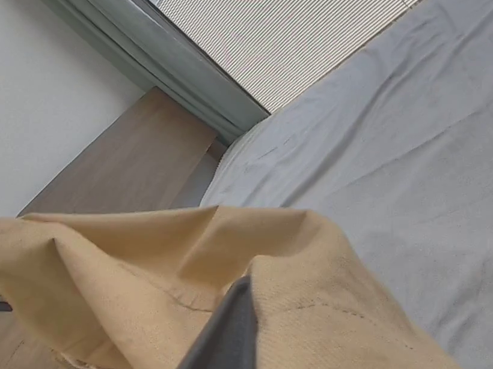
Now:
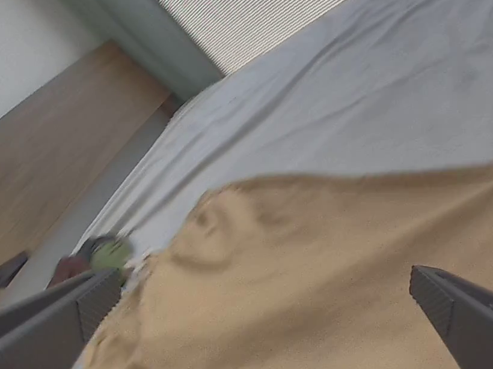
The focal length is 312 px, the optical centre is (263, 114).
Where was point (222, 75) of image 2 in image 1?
[266, 113]
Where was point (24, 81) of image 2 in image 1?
[75, 137]
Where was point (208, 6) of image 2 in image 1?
[247, 47]
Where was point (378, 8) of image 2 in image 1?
[425, 39]
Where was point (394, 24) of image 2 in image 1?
[448, 56]
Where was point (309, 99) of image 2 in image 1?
[385, 135]
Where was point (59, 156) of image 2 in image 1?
[120, 207]
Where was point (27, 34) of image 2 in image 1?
[71, 90]
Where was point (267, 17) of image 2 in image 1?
[306, 52]
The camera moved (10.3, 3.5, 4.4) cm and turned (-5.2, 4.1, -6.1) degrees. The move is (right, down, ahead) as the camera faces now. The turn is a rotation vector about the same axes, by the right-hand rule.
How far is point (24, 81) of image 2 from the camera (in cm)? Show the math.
In image 1: (75, 137)
Lens distortion: too large to triangulate
Depth ≈ 104.2 cm
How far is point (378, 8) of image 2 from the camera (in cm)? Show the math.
In image 1: (425, 39)
Lens distortion: too large to triangulate
Depth ≈ 65.7 cm
